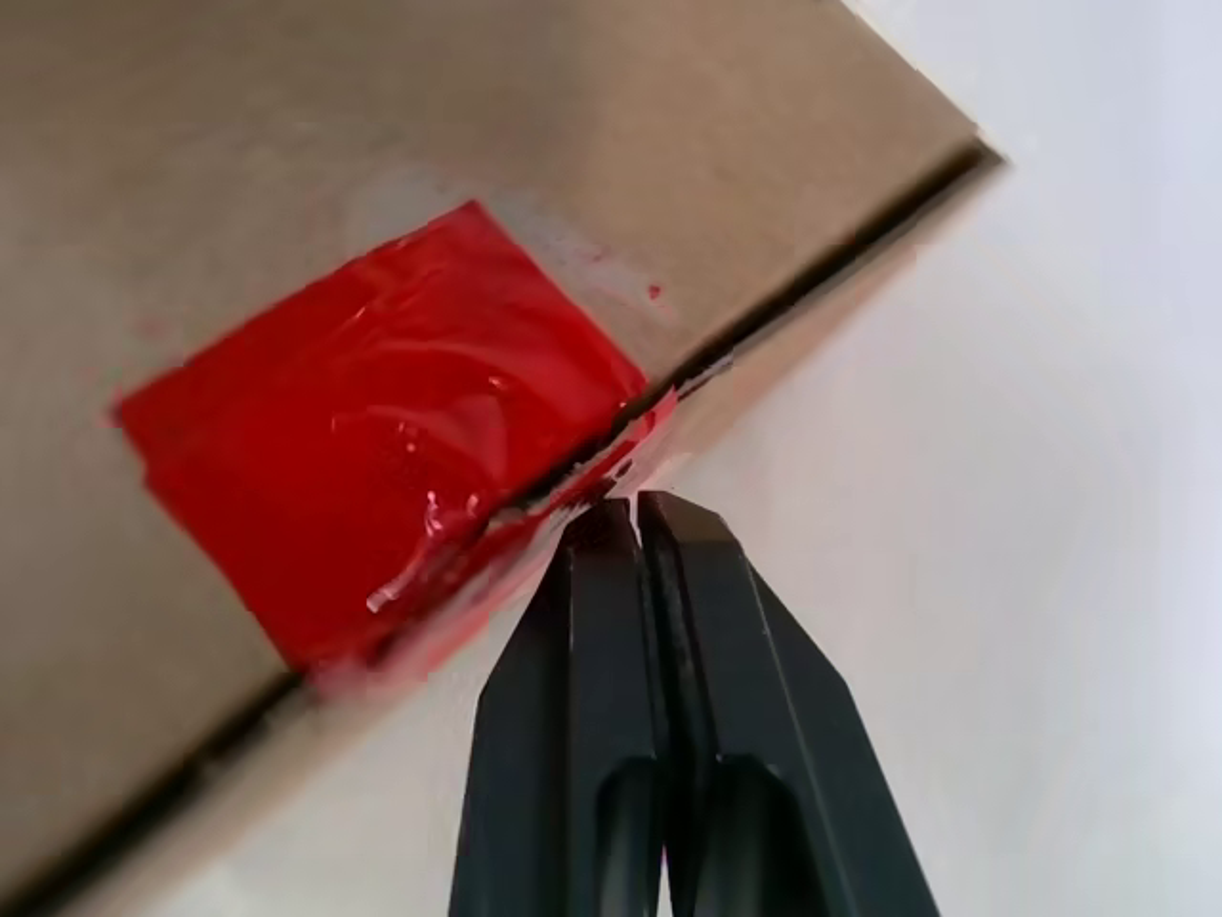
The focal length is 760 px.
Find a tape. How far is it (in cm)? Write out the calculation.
Location: (384, 423)
Opposite edges: (213, 560), (556, 286)
Apparent size = √((556 - 213)² + (560 - 286)²) = 439 px
Real size ≈ 4.2 cm
Depth = focal length · real size / apparent size = 760 · 4.2 / 439 = 7.3 cm
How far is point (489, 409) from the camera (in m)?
0.070
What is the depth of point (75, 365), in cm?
7.1
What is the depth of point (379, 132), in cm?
8.7
